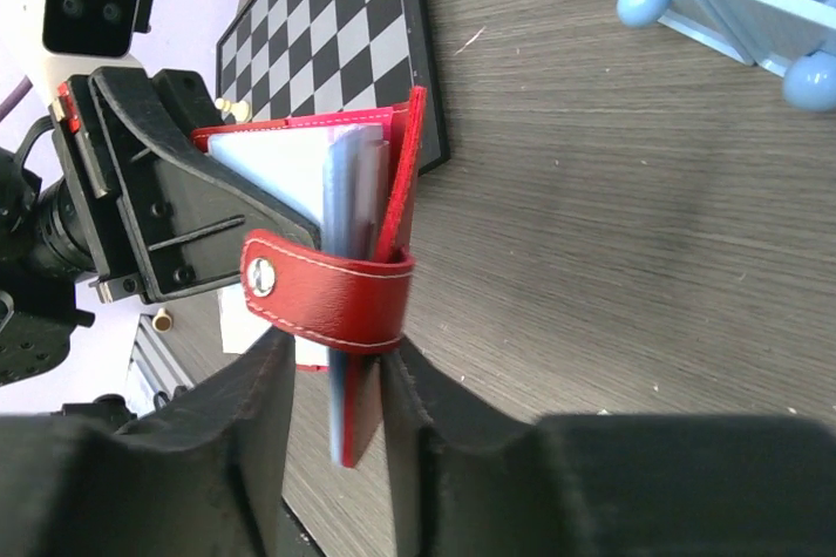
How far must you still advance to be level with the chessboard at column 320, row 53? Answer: approximately 339 mm
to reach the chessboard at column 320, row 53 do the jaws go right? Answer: nope
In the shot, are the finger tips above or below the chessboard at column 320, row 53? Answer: below
